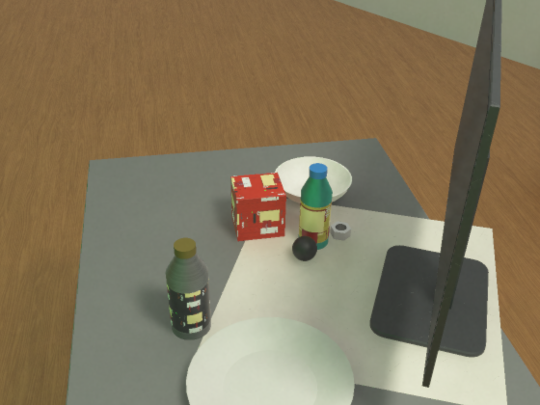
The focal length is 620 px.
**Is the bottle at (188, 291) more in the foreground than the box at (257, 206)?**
yes

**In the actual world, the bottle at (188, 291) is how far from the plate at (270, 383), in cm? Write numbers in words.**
seventeen centimetres

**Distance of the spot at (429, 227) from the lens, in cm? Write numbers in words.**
one hundred fourteen centimetres

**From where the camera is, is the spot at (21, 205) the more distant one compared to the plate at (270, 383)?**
yes

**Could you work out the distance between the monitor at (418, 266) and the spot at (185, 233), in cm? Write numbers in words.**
forty-one centimetres

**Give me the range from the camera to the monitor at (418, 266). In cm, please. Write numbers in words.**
one hundred four centimetres

